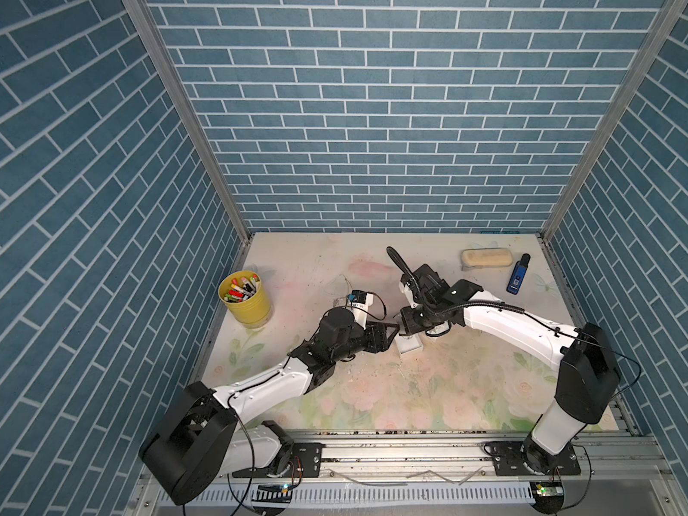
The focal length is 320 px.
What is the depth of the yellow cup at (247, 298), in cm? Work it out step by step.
Physical size: about 19.3 cm
Opposite edges: (227, 272), (267, 324)
Size in the image = sqrt((267 - 227)^2 + (324 - 272)^2) = 66 px
Depth = focal length * physical size / size in the image = 320 * 19.3 / 66 = 93.6 cm
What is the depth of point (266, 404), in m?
0.517
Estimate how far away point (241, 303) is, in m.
0.863
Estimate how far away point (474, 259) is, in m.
1.119
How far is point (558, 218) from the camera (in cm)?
120.6
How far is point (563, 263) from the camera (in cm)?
118.5
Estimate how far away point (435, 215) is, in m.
1.212
